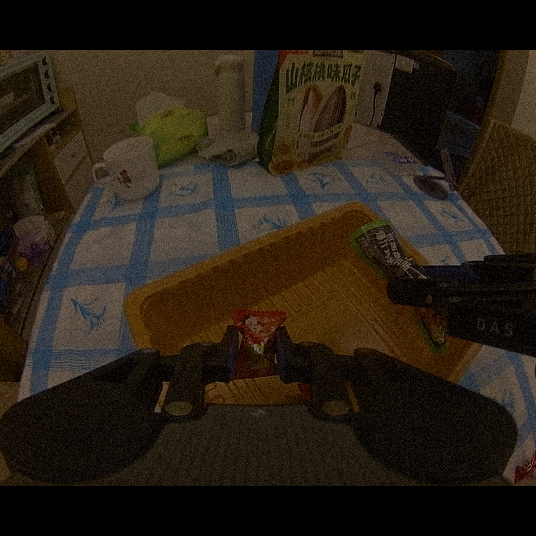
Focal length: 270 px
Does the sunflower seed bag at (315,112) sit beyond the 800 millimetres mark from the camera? no
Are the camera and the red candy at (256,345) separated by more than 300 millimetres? no
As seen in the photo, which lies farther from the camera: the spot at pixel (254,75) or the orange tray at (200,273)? spot at pixel (254,75)
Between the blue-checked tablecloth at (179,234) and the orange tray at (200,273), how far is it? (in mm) 141
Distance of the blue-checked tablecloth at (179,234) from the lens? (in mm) 339
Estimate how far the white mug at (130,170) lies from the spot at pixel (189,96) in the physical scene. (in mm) 805
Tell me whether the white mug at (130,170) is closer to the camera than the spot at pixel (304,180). yes
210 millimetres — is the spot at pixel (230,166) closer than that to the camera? no
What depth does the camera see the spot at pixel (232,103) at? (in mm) 519
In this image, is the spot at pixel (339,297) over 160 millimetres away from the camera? yes
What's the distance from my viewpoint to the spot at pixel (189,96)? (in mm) 903
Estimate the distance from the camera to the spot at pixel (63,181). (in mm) 777
